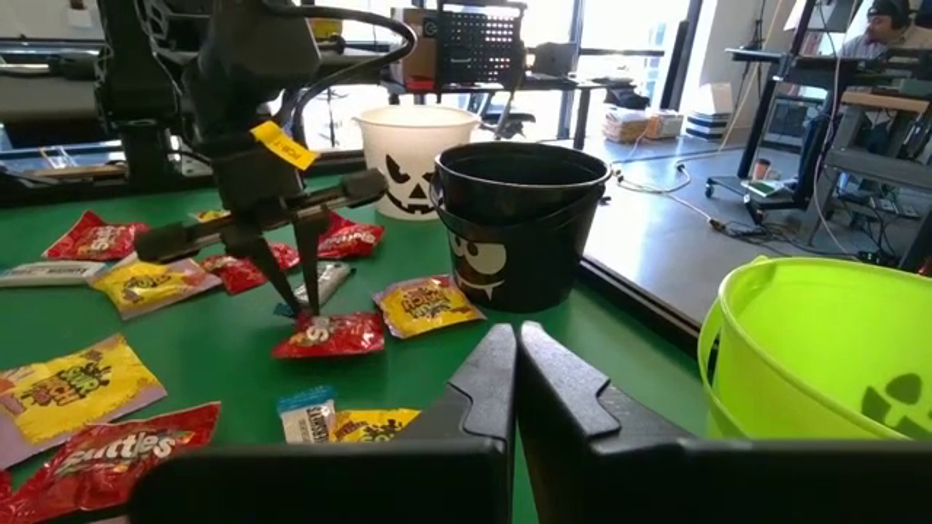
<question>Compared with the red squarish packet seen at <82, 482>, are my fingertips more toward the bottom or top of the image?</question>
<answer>top</answer>
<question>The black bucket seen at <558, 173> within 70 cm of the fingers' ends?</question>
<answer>yes</answer>
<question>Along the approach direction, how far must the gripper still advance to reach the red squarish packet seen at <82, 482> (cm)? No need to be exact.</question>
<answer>8 cm</answer>
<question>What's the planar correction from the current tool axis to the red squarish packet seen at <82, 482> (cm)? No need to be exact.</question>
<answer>20 cm to the left / 12 cm down</answer>
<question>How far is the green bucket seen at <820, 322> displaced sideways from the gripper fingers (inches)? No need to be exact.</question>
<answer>7 in to the right</answer>
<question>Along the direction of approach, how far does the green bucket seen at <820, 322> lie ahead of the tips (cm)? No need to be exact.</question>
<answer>13 cm</answer>
